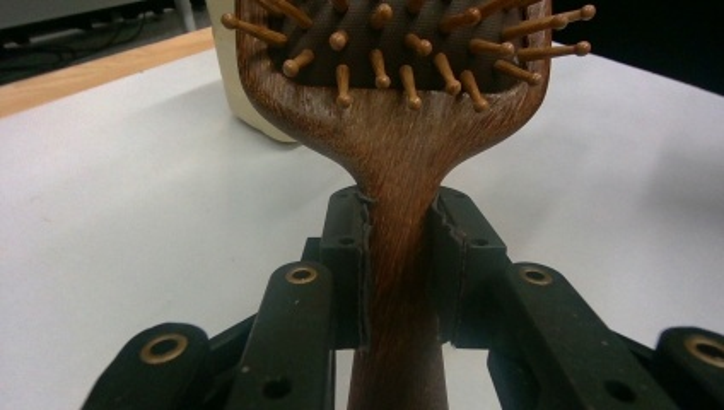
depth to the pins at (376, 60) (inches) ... 3
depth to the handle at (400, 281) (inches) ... 3
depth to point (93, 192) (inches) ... 9
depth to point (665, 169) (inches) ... 12
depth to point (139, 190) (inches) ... 9
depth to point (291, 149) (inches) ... 11
